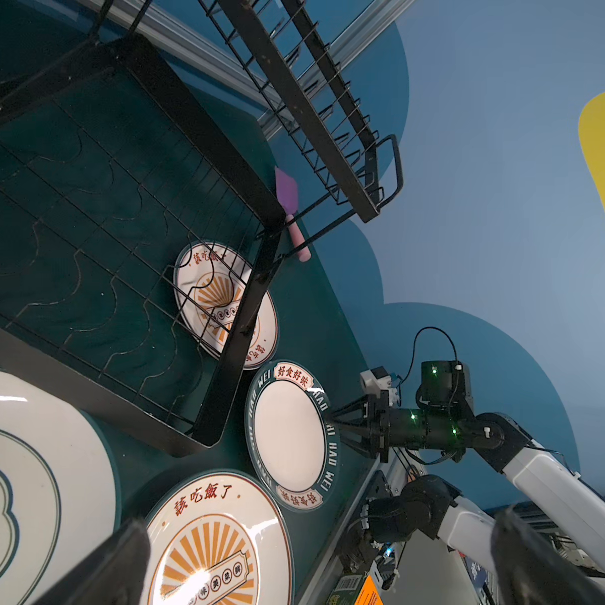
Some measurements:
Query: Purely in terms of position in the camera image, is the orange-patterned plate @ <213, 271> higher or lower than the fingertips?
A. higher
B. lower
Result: A
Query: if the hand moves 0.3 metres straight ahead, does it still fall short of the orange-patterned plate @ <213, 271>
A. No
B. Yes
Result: B
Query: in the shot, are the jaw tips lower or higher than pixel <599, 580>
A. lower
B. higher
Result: B
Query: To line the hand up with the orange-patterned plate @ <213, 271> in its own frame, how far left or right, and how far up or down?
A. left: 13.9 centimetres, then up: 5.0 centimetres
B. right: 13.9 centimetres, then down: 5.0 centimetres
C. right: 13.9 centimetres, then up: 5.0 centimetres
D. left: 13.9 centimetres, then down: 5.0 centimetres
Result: D
